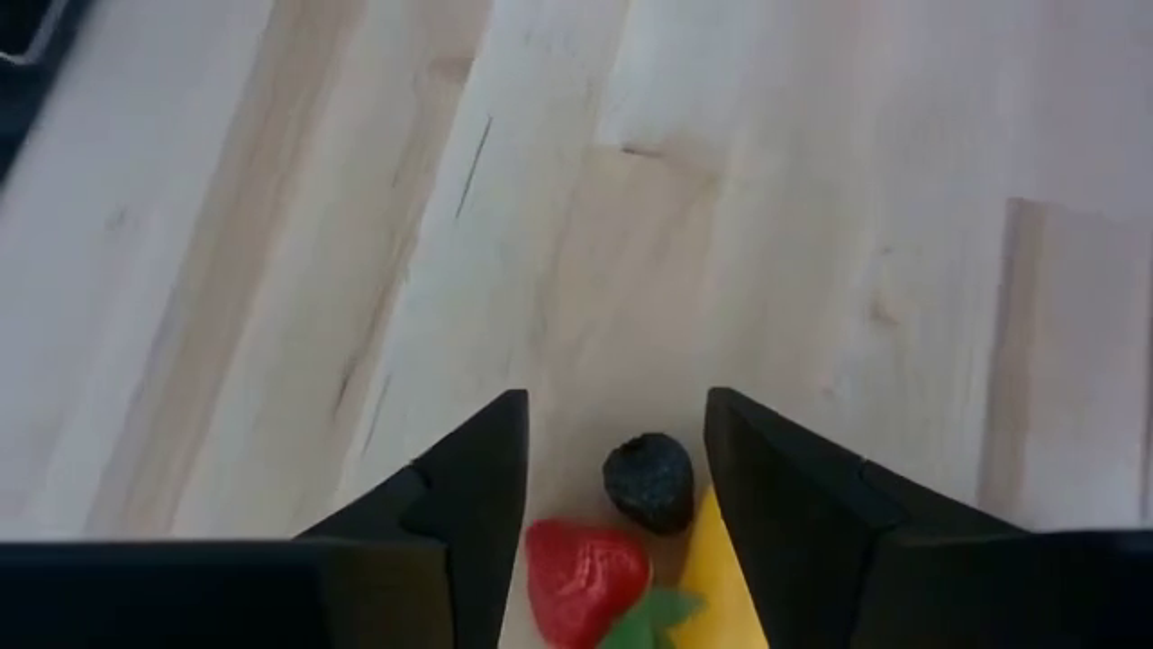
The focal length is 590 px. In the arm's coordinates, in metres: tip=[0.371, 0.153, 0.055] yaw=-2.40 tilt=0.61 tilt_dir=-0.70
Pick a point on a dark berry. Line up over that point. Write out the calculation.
Dark berry: pixel (651, 482)
Going straight down, the gripper lands at: (628, 436)
Gap right in the picture ≈ 0.005 m
Gap up in the picture ≈ -0.012 m
Picture right, in the arm's axes = (cos(yaw), sin(yaw)) = (cos(-2.40), sin(-2.40)) = (-0.737, -0.675)
Picture up, in the arm's axes = (-sin(yaw), cos(yaw)) = (0.675, -0.737)
Move = gap right * picture right + gap up * picture up = 0.005 * (-0.737, -0.675) + (-0.012) * (0.675, -0.737) = (-0.012, 0.005) m
Goal = tip + move = (0.371, 0.153) + (-0.012, 0.005) = (0.359, 0.158) m
Length of the move = sqrt((-0.012)^2 + 0.005^2) = 0.013 m
Lined up already (within 0.02 m)? 0.013 < 0.02, so yes
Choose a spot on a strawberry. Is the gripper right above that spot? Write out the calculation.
Strawberry: pixel (584, 575)
Going straight down, the gripper lands at: (628, 436)
Gap right in the picture ≈ -0.011 m
Gap up in the picture ≈ -0.033 m
Picture right, in the arm's axes = (cos(yaw), sin(yaw)) = (cos(-2.40), sin(-2.40)) = (-0.737, -0.675)
Picture up, in the arm's axes = (-sin(yaw), cos(yaw)) = (0.675, -0.737)
Move = gap right * picture right + gap up * picture up = -0.011 * (-0.737, -0.675) + (-0.033) * (0.675, -0.737) = (-0.014, 0.032) m
Goal = tip + move = (0.371, 0.153) + (-0.014, 0.032) = (0.357, 0.185) m
Length of the move = sqrt((-0.014)^2 + 0.032^2) = 0.035 m
Lined up (within 0.02 m)? 0.035 >= 0.02, so no
